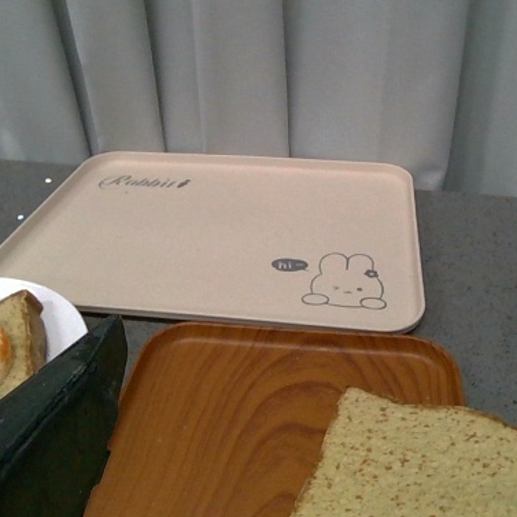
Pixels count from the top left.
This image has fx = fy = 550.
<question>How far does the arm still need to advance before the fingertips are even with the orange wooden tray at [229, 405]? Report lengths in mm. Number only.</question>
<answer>167</answer>
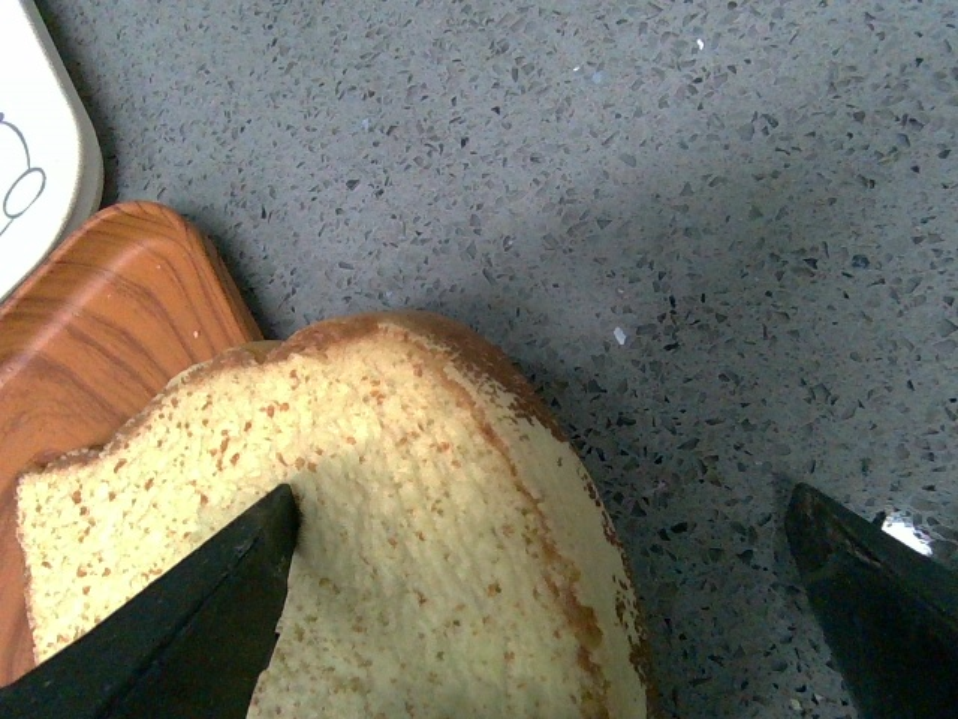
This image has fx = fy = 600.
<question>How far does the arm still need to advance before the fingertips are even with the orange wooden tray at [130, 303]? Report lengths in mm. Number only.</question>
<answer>77</answer>
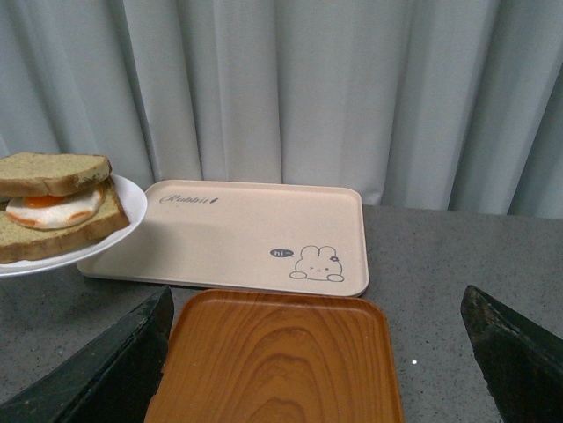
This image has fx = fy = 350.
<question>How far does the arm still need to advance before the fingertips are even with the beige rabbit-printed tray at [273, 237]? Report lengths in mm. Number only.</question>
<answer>353</answer>
